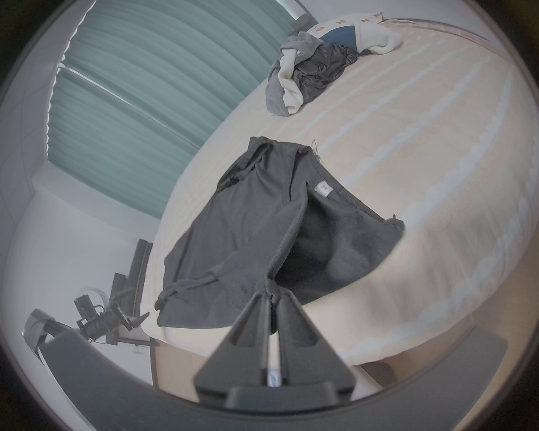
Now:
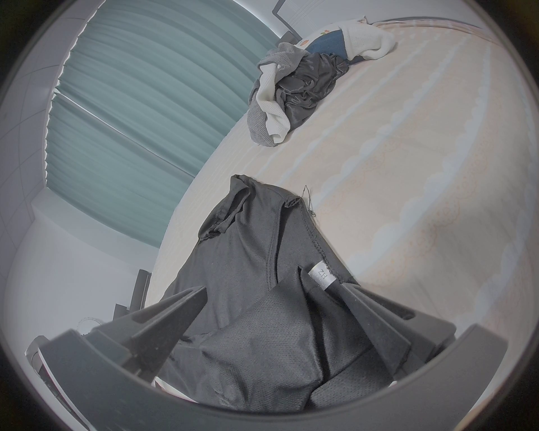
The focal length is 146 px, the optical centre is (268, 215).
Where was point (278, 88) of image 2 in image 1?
[296, 70]
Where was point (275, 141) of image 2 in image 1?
[290, 111]
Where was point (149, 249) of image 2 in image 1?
[149, 219]
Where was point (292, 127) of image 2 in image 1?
[305, 102]
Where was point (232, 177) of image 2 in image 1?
[251, 138]
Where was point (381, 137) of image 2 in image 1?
[369, 112]
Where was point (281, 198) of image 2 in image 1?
[296, 147]
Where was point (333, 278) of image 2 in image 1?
[331, 188]
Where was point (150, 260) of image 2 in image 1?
[150, 230]
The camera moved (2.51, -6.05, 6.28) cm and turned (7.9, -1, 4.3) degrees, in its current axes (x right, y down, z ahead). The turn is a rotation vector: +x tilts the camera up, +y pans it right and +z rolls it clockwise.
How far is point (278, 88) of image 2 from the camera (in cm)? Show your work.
Same point in image 1: (296, 70)
Lens distortion: too large to triangulate
Depth by eye ≈ 22.8 cm
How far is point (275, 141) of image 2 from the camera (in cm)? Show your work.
Same point in image 1: (290, 111)
Lens distortion: too large to triangulate
Depth by eye ≈ 26.6 cm
